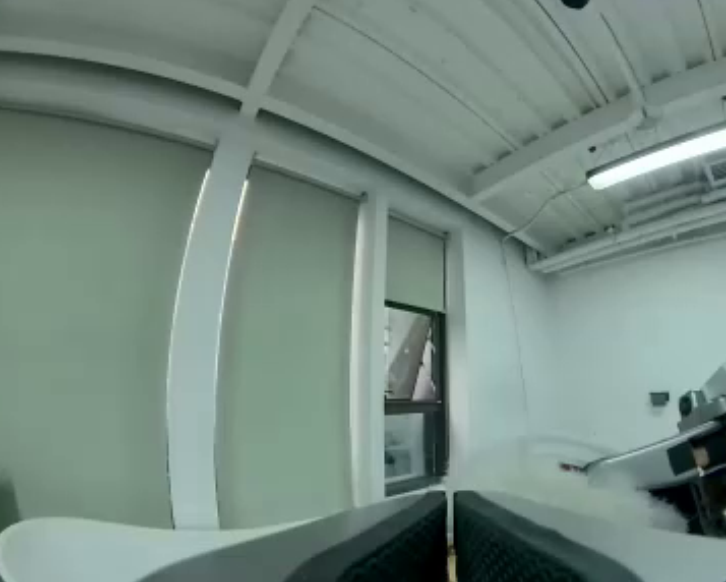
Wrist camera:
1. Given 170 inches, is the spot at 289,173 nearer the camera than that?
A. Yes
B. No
A
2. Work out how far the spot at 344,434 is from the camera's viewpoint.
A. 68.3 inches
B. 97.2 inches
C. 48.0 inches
A
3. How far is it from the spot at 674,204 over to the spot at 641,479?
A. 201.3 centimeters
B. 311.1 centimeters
B
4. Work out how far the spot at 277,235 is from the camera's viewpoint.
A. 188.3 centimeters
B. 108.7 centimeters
A
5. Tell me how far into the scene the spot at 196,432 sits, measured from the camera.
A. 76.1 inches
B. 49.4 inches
B
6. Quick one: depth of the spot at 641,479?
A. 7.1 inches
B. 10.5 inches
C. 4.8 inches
C
